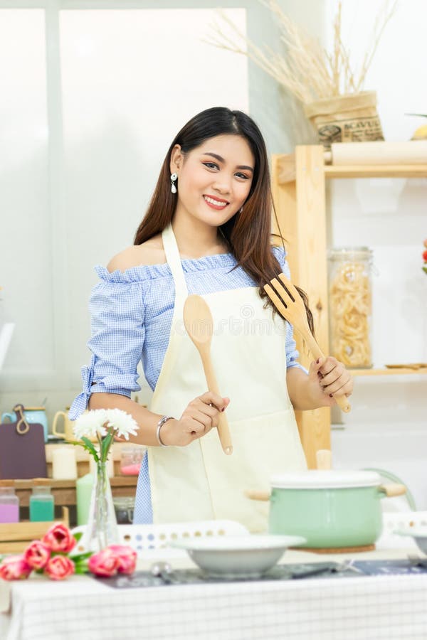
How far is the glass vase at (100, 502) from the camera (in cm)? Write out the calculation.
Edges: (106, 463), (90, 552)
True size ≈ 14.6 cm
Size in pixels = sqrt((106 - 90)^2 + (552 - 463)^2) = 90 px
Focal length ≈ 1640 px
Depth = focal length * true size / size in pixels = 1640 * 14.6 / 90 = 266.0 cm
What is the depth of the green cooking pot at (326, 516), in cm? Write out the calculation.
Edges: (246, 494), (405, 494)
True size ≈ 25.1 cm
Size in pixels = 405 - 246 = 159 px
Depth = focal length * true size / size in pixels = 1640 * 25.1 / 159 = 258.9 cm
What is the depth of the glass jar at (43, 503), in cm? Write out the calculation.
Edges: (41, 485), (41, 521)
True size ≈ 9.9 cm
Size in pixels = 521 - 485 = 36 px
Depth = focal length * true size / size in pixels = 1640 * 9.9 / 36 = 451.0 cm
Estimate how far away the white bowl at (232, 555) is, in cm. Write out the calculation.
Edges: (175, 544), (305, 543)
True size ≈ 19.1 cm
Size in pixels = sqrt((305 - 175)^2 + (544 - 543)^2) = 130 px
Depth = focal length * true size / size in pixels = 1640 * 19.1 / 130 = 241.0 cm
